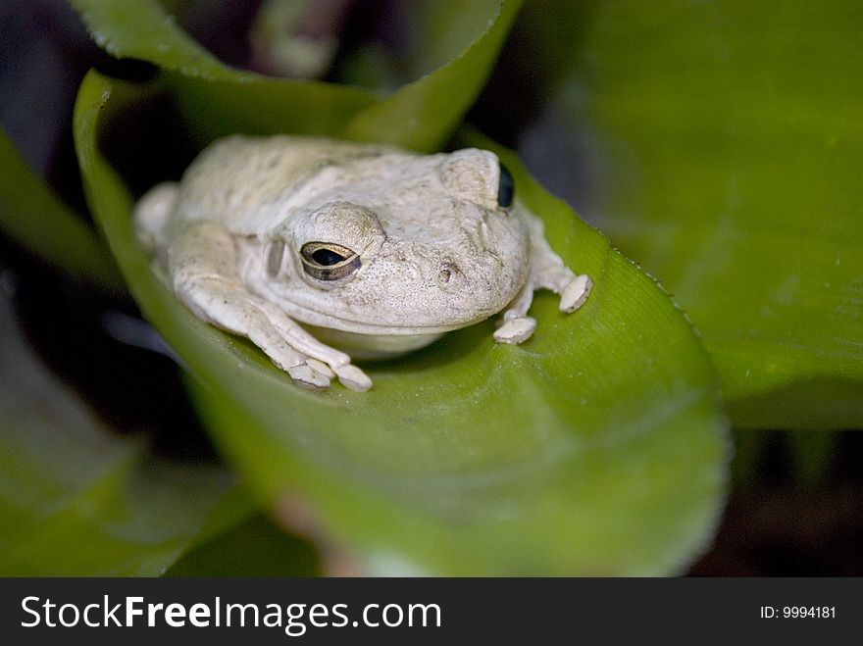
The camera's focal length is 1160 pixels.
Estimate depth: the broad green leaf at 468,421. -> about 10.9 cm
